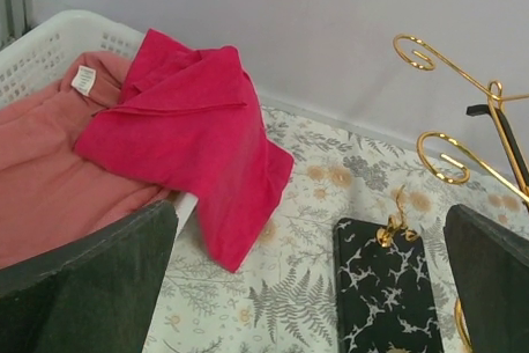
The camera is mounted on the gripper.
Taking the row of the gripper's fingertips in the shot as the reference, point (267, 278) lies below it.
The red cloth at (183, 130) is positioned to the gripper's left.
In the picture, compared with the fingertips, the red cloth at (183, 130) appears higher.
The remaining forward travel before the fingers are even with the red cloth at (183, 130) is 28 centimetres.
